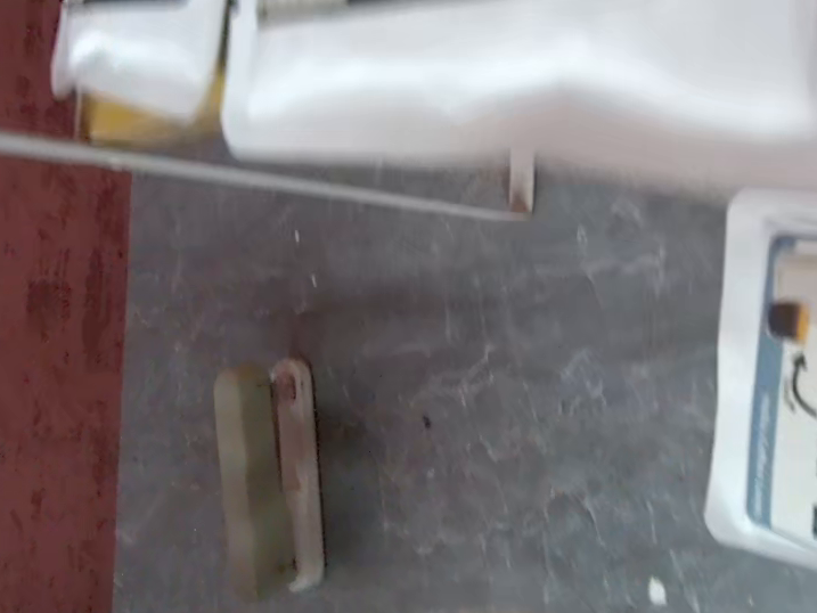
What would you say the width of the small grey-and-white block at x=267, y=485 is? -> It measures about 4.5 centimetres.
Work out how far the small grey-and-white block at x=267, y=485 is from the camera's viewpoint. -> It's about 37.3 centimetres away.
